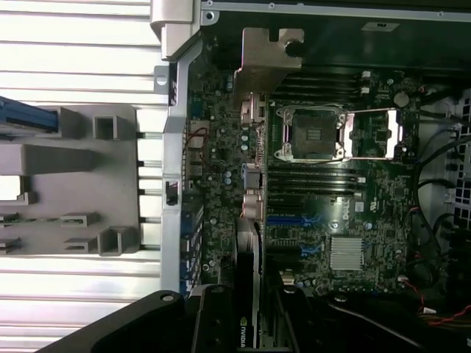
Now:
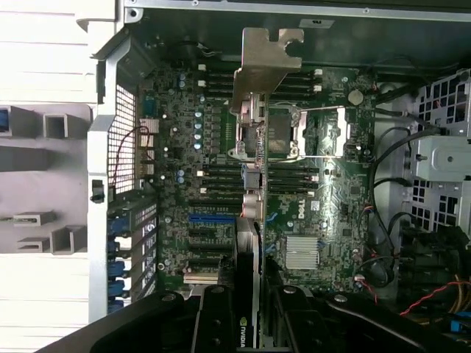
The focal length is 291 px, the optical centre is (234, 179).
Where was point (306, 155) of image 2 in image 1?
[352, 157]
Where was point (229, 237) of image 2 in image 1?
[274, 238]
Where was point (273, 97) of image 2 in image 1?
[319, 99]
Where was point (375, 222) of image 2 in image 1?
[419, 223]
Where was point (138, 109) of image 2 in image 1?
[189, 111]
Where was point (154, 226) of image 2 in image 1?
[201, 227]
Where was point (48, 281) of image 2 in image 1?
[90, 282]
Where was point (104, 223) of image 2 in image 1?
[178, 224]
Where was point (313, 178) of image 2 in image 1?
[360, 179]
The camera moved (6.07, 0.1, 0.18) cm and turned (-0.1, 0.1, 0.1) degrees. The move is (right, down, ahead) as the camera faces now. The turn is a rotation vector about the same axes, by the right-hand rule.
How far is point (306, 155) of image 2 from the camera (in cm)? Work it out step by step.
In image 1: (352, 157)
Lens distortion: small
Corrected for the turn = (352, 157) rotated by (0.1, -0.1, -0.1) degrees = (351, 156)
Parallax in x = 351 − 306 = 45 px
Pixels from centre = 351 − 234 = 117 px
Depth = (focal length × move right − pixels from centre × move ahead) / parallax = (291 × 6.07 − 117 × 0.18) / 45 = (1766.37 − 21.06) / 45 = 1745.31 / 45 = 38.8 cm
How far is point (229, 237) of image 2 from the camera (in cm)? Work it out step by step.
In image 1: (274, 238)
Lens distortion: small
Corrected for the turn = (274, 238) rotated by (0.1, -0.1, -0.1) degrees = (274, 237)
Parallax in x = 274 − 229 = 45 px
Pixels from centre = 274 − 234 = 40 px
Depth = (focal length × move right − pixels from centre × move ahead) / parallax = (291 × 6.07 − 40 × 0.18) / 45 = (1766.37 − 7.2) / 45 = 1759.17 / 45 = 39.1 cm
